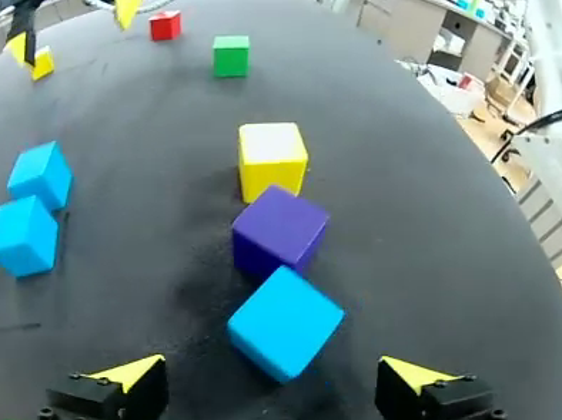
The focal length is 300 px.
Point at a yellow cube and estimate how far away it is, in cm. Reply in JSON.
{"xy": [271, 148], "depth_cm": 14.2}
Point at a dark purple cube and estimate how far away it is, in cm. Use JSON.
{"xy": [277, 234], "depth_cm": 11.9}
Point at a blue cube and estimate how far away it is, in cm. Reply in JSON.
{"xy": [287, 322], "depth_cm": 10.2}
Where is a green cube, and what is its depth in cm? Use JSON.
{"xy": [230, 49], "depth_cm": 20.7}
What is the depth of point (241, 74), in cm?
23.2
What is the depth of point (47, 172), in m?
0.13
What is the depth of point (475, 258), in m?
0.16
